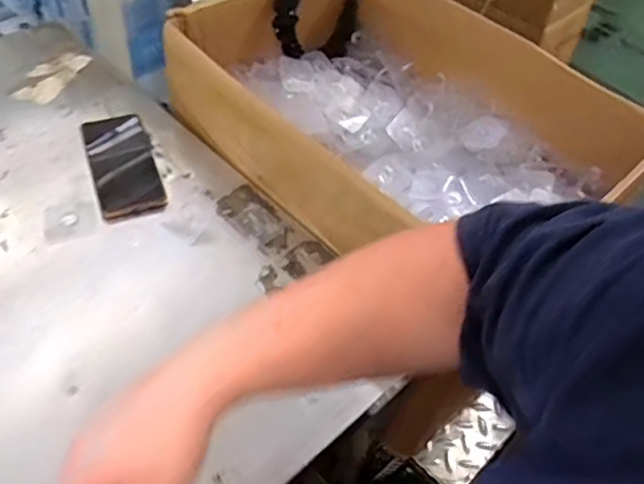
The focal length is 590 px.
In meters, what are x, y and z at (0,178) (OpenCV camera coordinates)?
(-0.381, -0.076, 0.680)

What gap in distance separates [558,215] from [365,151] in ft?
1.60

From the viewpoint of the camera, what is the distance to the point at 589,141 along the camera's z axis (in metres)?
0.77

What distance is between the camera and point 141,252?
63.9 centimetres

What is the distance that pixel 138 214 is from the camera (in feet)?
2.20

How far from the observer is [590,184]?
0.75 metres

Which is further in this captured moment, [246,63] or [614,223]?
[246,63]

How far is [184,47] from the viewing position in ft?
2.29

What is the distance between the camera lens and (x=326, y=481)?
1058 millimetres

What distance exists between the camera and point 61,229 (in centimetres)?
64.1

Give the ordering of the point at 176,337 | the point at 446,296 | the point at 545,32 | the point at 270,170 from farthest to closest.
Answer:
1. the point at 545,32
2. the point at 270,170
3. the point at 176,337
4. the point at 446,296

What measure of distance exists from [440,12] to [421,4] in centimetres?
3.2

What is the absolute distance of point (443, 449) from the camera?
82.2 centimetres

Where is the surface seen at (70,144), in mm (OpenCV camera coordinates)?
(-312, -121, 713)

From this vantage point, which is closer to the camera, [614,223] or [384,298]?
[614,223]

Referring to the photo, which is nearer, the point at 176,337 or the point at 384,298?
the point at 384,298

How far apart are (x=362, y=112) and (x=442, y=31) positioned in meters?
0.17

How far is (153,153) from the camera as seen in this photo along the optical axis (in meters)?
0.72

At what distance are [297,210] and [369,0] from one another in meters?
0.40

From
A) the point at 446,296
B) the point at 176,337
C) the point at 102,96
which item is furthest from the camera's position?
the point at 102,96

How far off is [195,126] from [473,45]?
15.60 inches

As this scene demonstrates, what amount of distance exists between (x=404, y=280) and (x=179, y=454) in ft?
0.52

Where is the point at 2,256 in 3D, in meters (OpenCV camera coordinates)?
(-0.343, 0.016, 0.616)
